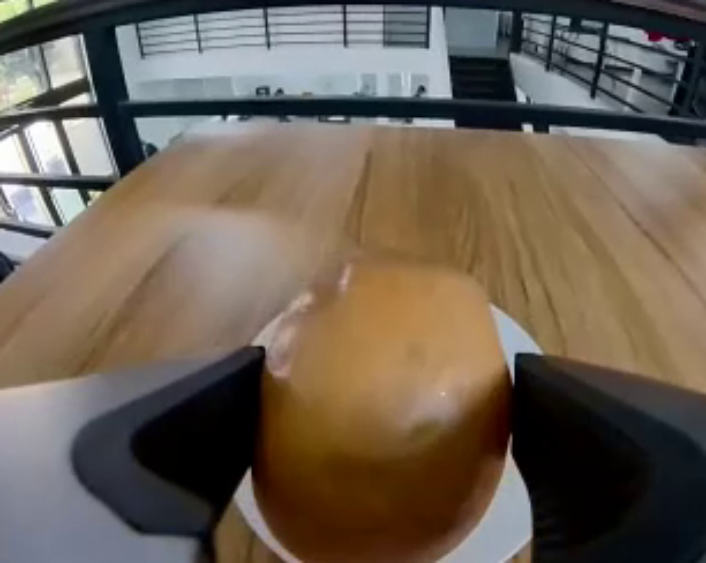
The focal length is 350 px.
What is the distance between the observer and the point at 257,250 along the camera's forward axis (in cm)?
24.9

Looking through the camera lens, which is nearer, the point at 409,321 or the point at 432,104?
the point at 409,321

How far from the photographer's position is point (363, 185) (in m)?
0.307

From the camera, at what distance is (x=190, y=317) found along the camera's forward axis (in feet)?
0.680

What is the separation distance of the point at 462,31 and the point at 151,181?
19.833 ft

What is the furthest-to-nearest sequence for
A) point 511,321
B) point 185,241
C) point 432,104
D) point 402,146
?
1. point 432,104
2. point 402,146
3. point 185,241
4. point 511,321

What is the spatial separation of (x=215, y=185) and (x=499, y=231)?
0.260 meters

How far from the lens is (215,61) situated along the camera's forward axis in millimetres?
4757

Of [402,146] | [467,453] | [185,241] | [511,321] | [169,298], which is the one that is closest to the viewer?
[467,453]

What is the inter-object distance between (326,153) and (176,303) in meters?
0.225

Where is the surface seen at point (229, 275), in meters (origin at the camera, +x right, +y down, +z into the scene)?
(-0.082, -0.002, 0.232)

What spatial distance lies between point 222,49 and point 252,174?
19.509 feet

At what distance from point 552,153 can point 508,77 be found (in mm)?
5383

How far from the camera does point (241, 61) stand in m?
4.748

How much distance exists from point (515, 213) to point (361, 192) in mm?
134

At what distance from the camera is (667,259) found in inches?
8.37

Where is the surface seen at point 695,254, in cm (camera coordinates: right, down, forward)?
(27.7, -0.3, 21.2)

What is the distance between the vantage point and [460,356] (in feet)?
0.286

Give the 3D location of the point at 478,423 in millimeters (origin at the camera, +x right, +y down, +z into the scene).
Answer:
(30, 36, 84)

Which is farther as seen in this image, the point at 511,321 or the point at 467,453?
the point at 511,321

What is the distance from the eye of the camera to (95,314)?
0.207m

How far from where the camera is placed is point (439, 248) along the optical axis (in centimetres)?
24.2

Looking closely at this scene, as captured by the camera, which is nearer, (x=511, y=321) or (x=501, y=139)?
(x=511, y=321)
